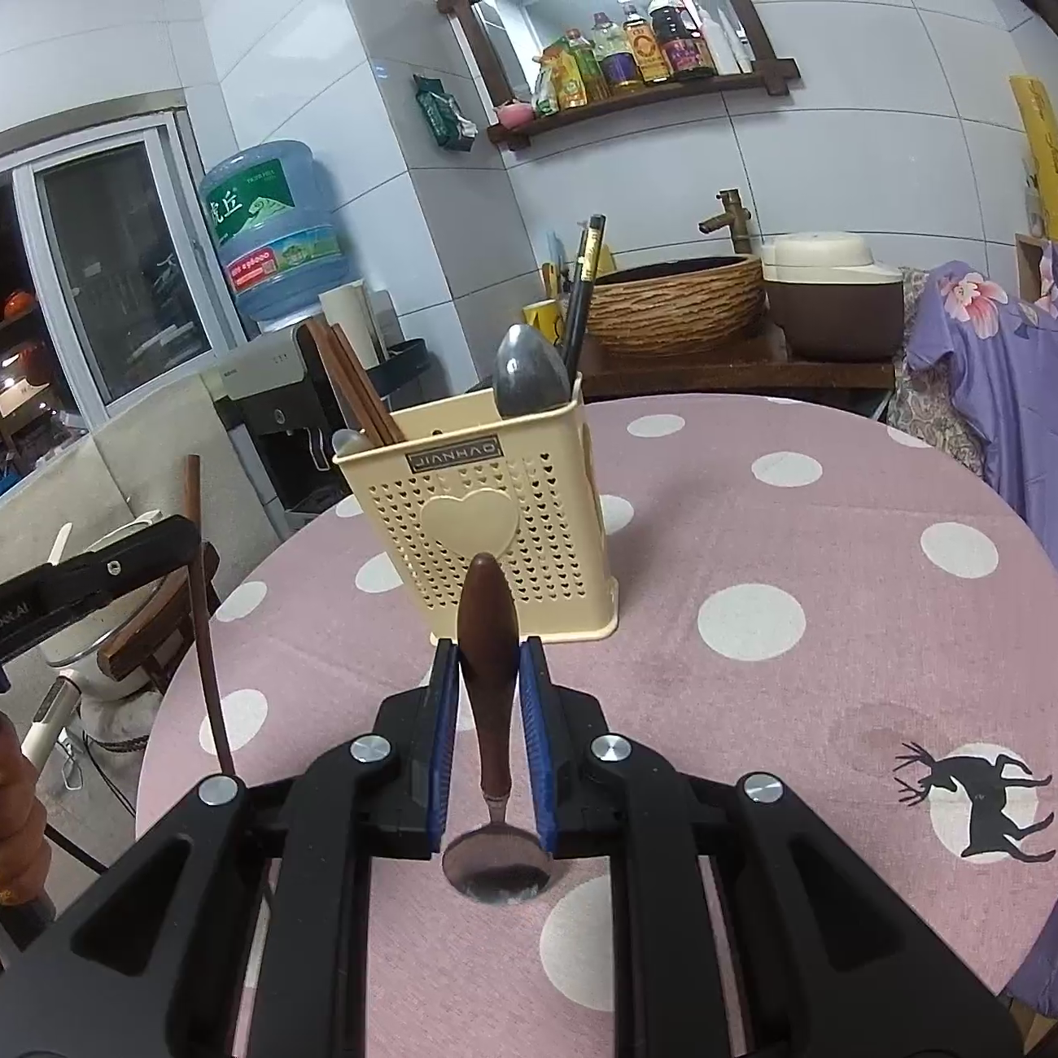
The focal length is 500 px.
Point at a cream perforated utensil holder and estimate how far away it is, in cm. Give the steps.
Pixel: (487, 522)
Edge pixels: (384, 542), (599, 504)
Span in the image = √((599 - 384)² + (542 - 504)²) = 218 px
Actual span ≈ 13.1 cm
Depth = focal length · actual span / span in the image = 500 · 13.1 / 218 = 30.0 cm
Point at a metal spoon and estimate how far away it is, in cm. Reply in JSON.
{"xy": [487, 652], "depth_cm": 11.8}
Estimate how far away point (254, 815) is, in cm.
6.4
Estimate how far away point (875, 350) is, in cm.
53.4
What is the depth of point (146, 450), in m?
0.890
